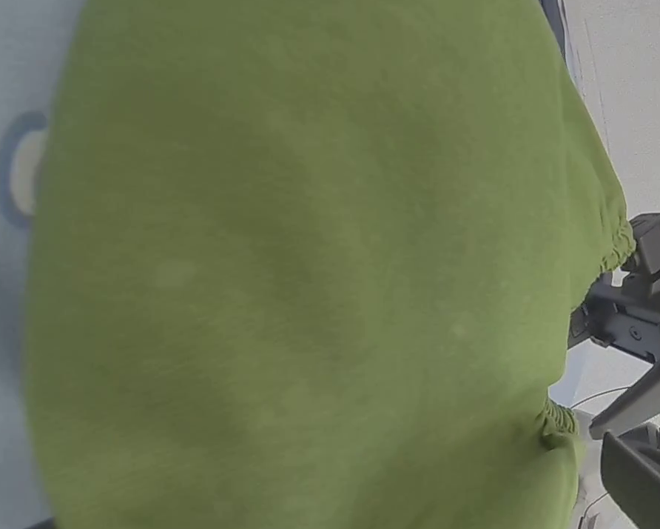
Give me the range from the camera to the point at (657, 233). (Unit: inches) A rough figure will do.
Approximately 7 inches.
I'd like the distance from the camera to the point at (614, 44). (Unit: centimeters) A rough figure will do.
60 centimeters from the camera.
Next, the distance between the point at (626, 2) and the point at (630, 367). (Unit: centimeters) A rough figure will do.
Looks like 83 centimeters.
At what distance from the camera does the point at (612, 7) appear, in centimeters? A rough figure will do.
Depth: 59 centimeters.
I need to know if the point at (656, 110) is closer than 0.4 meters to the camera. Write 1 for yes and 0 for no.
0
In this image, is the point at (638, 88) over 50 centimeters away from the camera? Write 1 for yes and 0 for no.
1
